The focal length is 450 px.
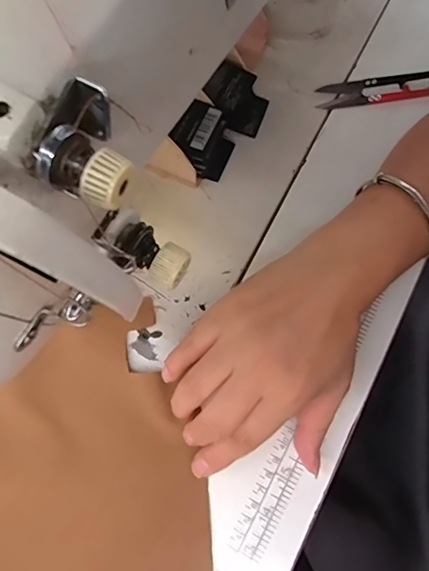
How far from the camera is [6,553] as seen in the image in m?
0.297

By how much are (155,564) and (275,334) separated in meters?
0.169

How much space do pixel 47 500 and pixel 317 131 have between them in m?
0.323

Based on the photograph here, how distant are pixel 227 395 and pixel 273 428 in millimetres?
32

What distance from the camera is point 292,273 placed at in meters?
0.272

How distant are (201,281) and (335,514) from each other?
24.5cm

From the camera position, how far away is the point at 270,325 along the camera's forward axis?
0.846ft

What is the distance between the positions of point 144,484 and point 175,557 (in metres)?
0.047

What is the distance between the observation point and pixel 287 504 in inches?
11.74

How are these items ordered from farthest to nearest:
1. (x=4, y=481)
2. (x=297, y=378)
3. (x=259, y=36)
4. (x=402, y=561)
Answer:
(x=402, y=561), (x=259, y=36), (x=4, y=481), (x=297, y=378)

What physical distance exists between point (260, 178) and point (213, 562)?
26.0cm

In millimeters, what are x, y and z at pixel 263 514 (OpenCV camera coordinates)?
(31, 145, 297)

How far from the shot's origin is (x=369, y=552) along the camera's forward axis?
0.395 meters

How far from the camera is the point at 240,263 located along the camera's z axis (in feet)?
1.077

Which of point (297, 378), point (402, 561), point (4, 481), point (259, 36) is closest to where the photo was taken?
point (297, 378)

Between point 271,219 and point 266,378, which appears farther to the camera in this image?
point 271,219

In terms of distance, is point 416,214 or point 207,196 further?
point 207,196

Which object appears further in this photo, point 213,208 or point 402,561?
point 402,561

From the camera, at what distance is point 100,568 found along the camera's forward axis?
0.297 m

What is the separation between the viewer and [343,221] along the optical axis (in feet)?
0.916

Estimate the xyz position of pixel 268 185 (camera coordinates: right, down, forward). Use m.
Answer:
(0.042, -0.077, 0.341)

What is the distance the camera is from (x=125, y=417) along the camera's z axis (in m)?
0.310

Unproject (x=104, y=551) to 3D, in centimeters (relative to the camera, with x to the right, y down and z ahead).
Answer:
(-6.9, 16.8, 30.0)
